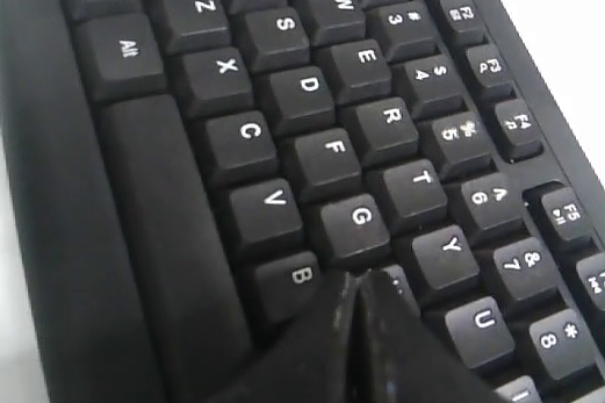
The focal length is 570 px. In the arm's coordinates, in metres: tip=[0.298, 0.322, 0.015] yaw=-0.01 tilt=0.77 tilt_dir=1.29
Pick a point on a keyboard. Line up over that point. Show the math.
Keyboard: pixel (247, 112)
Spot straight below the gripper: (348, 346)
Error right in the image ≈ -0.026 m
Error up in the image ≈ 0.057 m
Image right, in the arm's axes = (cos(yaw), sin(yaw)) = (cos(-0.01), sin(-0.01)) = (1.000, -0.010)
Image up, in the arm's axes = (-sin(yaw), cos(yaw)) = (0.010, 1.000)
Move = error right × image right + error up × image up = -0.026 × (1.000, -0.010) + 0.057 × (0.010, 1.000) = (-0.025, 0.057) m
Target = tip + move = (0.298, 0.322) + (-0.025, 0.057) = (0.273, 0.379) m
Length of the move = √((-0.025)² + 0.057²) = 0.062 m
Lined up to begin with (within 0.02 m)? 0.062 ≥ 0.02, so no
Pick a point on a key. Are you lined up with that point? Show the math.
Key: pixel (119, 51)
Spot straight below the gripper: (348, 346)
Error right in the image ≈ -0.057 m
Error up in the image ≈ 0.067 m
Image right, in the arm's axes = (cos(yaw), sin(yaw)) = (cos(-0.01), sin(-0.01)) = (1.000, -0.010)
Image up, in the arm's axes = (-sin(yaw), cos(yaw)) = (0.010, 1.000)
Move = error right × image right + error up × image up = -0.057 × (1.000, -0.010) + 0.067 × (0.010, 1.000) = (-0.056, 0.068) m
Target = tip + move = (0.298, 0.322) + (-0.056, 0.068) = (0.242, 0.390) m
Length of the move = √((-0.056)² + 0.068²) = 0.088 m
Lined up (within 0.02 m)? 0.088 ≥ 0.02, so no
